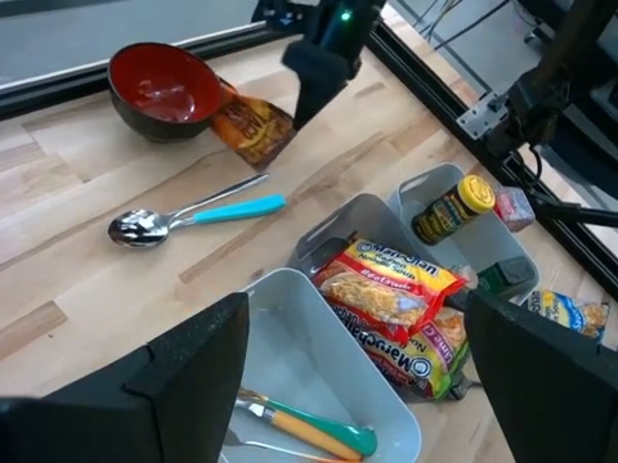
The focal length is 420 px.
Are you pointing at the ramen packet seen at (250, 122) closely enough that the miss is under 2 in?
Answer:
No
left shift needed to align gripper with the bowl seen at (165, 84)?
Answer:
Yes
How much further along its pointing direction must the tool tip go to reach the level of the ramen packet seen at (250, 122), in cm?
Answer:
41.0 cm
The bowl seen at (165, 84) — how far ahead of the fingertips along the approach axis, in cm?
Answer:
40.1 cm
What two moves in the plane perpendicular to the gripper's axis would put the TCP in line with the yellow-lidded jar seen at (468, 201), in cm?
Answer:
16.2 cm right, 7.5 cm down
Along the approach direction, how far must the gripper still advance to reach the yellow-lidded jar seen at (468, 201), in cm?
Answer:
38.4 cm
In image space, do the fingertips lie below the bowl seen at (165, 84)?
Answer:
Yes
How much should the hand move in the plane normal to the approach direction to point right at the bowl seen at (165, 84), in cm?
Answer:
18.8 cm left, 5.6 cm up
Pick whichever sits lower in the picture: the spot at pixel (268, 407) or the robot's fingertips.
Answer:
The spot at pixel (268, 407)
